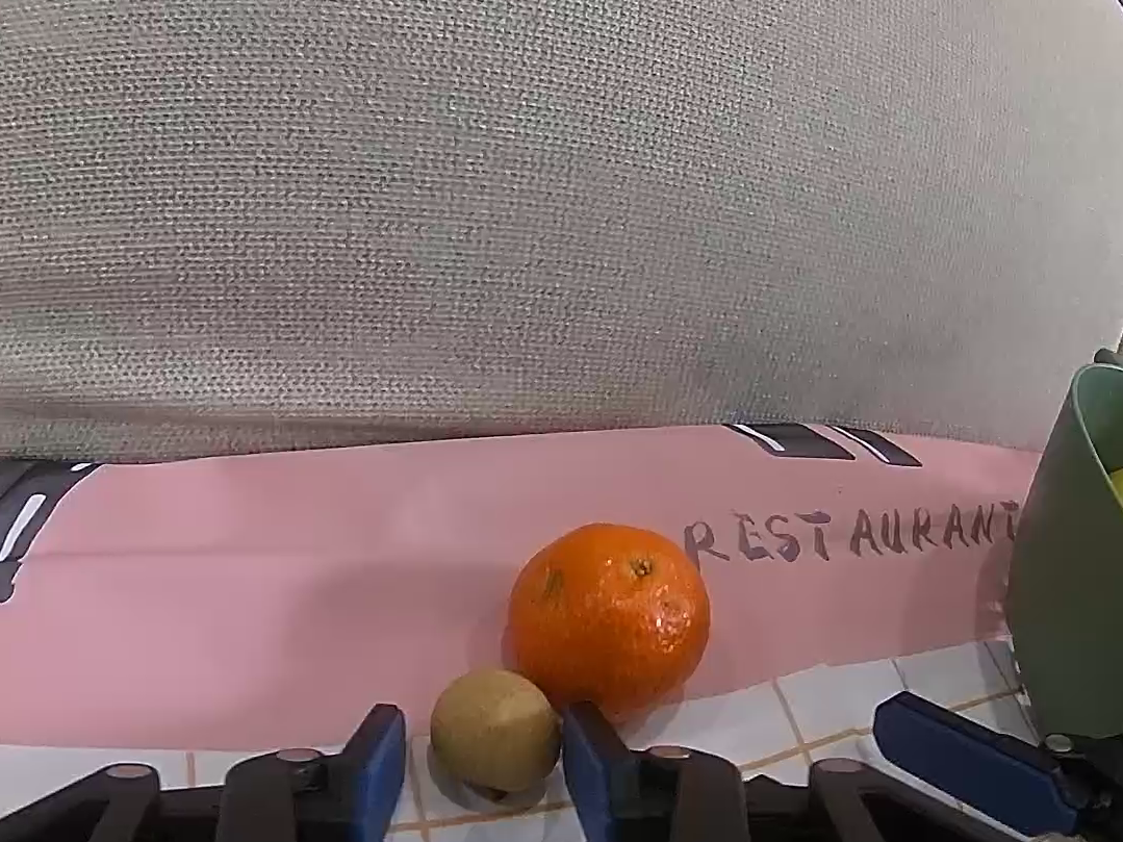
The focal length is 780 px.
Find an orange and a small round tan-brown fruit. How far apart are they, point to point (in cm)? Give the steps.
Orange: pixel (610, 610), depth ~ 16.3 cm
Small round tan-brown fruit: pixel (493, 732), depth ~ 15.3 cm
Difference across the image ~ 3.4 cm
Depth difference = 16.3 - 15.3 = 1.0 cm
Total distance = sqrt(difference across the image**2 + depth difference**2) = sqrt(3.4**2 + 1.0**2) = 3.5 cm
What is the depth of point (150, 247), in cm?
20.7
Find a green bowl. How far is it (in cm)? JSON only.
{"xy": [1106, 638], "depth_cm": 16.0}
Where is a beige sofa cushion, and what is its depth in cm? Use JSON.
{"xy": [77, 149], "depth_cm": 18.5}
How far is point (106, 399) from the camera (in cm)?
22.8
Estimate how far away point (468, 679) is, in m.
0.161
